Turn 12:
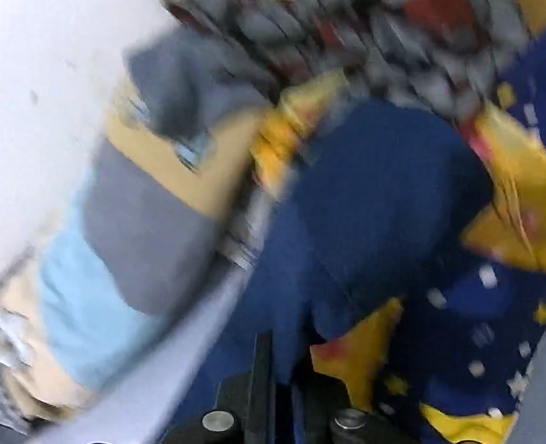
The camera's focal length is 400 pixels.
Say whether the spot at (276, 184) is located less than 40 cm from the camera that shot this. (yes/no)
yes
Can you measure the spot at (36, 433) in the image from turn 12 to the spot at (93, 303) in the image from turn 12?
about 22.4 cm
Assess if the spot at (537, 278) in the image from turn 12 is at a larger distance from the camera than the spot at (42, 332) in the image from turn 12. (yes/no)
no
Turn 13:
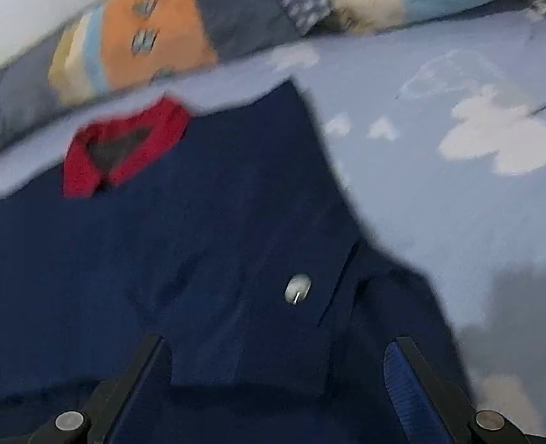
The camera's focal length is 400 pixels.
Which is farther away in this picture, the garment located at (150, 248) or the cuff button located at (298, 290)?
the garment
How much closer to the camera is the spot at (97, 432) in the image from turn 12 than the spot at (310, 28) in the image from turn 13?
13.7 cm
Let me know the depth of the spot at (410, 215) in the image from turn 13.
about 26.7 cm
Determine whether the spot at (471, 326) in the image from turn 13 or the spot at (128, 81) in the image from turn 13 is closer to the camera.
the spot at (471, 326) in the image from turn 13
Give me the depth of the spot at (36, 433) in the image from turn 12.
about 39.3 cm
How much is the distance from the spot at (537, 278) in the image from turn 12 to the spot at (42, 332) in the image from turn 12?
about 45.7 cm
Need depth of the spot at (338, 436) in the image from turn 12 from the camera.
about 7.2 cm
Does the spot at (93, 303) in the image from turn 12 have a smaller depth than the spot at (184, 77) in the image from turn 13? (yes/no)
yes
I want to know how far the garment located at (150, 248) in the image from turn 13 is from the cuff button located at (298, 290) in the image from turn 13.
about 13.3 cm
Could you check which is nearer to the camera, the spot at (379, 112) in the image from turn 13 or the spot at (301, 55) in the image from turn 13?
the spot at (379, 112) in the image from turn 13
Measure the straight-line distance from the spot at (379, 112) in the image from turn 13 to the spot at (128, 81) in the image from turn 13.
about 36.9 cm
